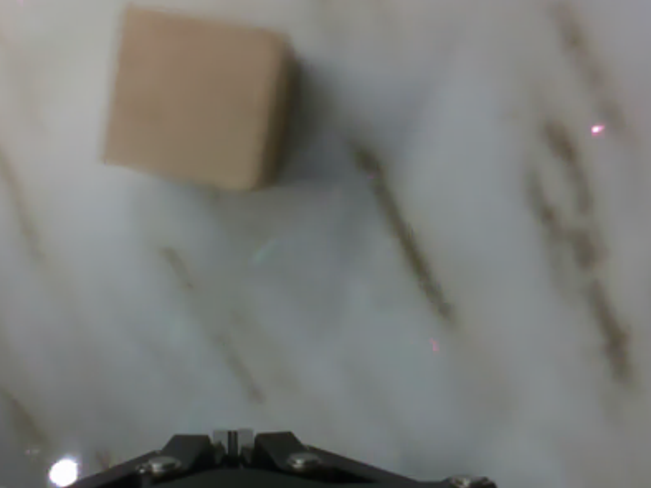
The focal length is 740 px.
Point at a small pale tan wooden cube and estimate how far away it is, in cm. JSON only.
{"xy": [195, 131], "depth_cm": 26.9}
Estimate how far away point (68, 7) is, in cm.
33.2
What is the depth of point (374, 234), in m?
0.32
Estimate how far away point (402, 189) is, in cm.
31.9
